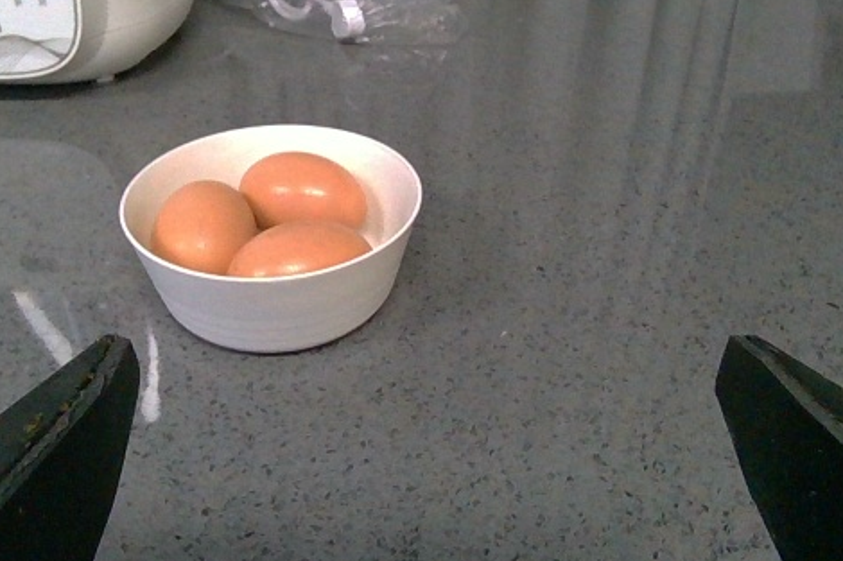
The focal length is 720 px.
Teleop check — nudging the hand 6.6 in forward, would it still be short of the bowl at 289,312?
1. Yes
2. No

2.

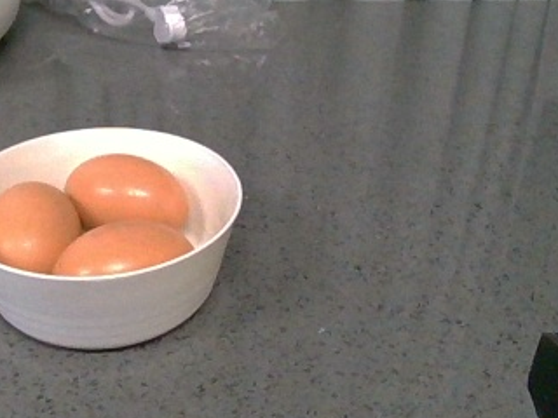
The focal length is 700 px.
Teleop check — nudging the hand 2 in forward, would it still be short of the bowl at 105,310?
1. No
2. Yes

2.

